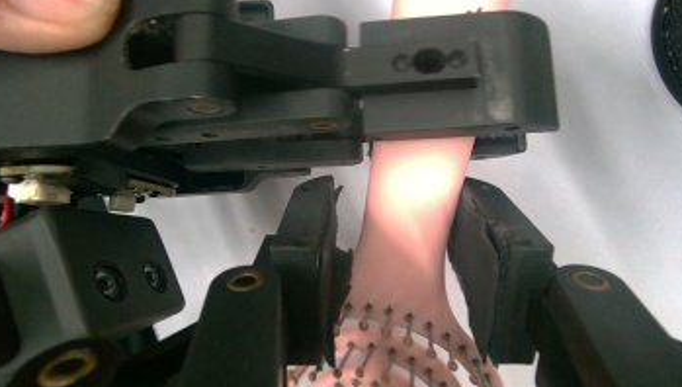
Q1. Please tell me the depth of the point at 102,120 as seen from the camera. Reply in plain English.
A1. The picture puts the point at 102,120 at a depth of 74 millimetres.

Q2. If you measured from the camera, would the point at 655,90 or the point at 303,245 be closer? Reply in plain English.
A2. Between the point at 655,90 and the point at 303,245, the one more in the foreground is the point at 303,245.

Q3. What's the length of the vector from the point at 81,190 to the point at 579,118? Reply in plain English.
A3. The point at 81,190 and the point at 579,118 are 166 millimetres apart.

